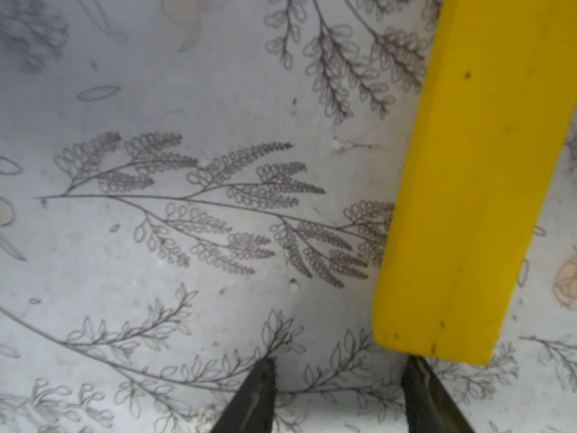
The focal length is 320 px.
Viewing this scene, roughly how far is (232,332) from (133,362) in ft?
0.106

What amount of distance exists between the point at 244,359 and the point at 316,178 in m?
0.056

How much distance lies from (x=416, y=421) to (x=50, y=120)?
11.8 cm

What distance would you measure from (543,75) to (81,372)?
14.5cm

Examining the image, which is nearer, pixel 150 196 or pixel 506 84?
pixel 506 84

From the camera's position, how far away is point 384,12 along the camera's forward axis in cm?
6.9

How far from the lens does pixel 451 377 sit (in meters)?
0.094

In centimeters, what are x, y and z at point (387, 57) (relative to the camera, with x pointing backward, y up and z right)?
(-7.2, 3.6, 2.4)

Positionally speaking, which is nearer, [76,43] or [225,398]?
[76,43]

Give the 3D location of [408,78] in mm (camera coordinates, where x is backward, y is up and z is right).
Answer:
(-72, 32, 29)

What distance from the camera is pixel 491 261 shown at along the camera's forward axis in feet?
0.226

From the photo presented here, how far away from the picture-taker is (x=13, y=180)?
96 millimetres

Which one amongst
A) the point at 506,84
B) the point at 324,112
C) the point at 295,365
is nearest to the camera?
the point at 506,84

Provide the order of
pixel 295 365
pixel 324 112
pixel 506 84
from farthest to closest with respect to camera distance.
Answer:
1. pixel 295 365
2. pixel 324 112
3. pixel 506 84

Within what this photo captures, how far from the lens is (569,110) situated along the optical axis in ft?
0.186

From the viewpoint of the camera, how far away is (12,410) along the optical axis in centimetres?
12.1

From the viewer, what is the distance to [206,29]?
0.077 m

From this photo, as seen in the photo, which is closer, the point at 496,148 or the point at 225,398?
the point at 496,148

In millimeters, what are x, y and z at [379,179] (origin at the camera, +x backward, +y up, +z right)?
(-80, 9, 24)

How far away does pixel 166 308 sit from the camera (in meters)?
0.101

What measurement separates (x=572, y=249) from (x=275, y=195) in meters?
0.083

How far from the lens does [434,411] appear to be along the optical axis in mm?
72

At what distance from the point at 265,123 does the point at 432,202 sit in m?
0.045
